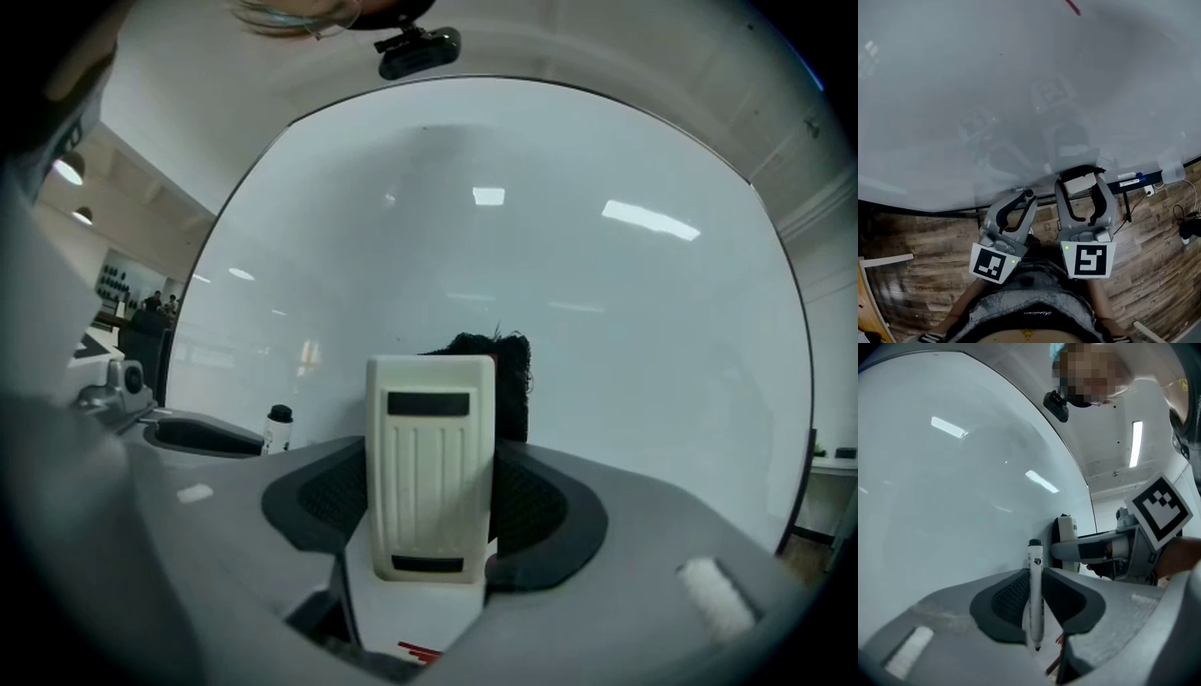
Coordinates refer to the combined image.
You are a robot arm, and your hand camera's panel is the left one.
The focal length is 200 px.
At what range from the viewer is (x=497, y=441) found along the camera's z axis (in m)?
0.080

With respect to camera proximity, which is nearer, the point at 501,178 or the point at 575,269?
the point at 575,269

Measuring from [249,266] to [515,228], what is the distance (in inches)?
11.16

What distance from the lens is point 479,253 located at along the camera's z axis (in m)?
0.131

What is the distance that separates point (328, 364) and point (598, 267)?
0.204 metres

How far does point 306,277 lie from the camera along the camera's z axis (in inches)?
6.28

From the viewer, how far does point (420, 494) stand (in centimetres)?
6.6

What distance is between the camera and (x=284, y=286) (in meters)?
0.163

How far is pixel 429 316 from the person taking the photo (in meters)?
0.128

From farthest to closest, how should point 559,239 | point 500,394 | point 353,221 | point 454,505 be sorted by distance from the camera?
point 353,221 > point 559,239 > point 500,394 > point 454,505

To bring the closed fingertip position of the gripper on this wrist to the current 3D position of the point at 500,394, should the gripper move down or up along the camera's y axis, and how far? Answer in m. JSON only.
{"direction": "up", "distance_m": 0.026}

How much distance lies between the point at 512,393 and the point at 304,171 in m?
0.375

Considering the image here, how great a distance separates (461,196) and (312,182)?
207mm

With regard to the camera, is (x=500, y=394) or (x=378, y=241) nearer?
(x=500, y=394)

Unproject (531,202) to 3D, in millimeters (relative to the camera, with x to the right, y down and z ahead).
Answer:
(81, -110, 134)

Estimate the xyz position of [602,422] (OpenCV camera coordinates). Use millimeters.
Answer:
(98, 47, 91)

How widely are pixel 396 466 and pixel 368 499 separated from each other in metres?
0.023

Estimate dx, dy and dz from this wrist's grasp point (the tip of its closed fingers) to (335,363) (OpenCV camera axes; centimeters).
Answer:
(-6.0, -3.7, 2.8)

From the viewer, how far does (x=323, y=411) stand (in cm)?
12.8

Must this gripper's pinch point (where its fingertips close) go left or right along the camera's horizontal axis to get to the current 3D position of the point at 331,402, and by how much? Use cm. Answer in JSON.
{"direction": "left", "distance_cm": 6.1}

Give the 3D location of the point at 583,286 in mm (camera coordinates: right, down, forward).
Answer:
(100, -36, 112)

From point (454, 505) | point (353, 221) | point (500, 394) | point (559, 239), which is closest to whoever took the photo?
point (454, 505)

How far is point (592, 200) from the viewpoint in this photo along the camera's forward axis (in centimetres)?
12.4

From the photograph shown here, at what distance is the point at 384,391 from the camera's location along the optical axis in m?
0.077

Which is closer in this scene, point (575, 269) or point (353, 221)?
point (575, 269)

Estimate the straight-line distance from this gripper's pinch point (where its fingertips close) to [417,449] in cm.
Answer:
3.8

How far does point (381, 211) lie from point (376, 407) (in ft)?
0.547
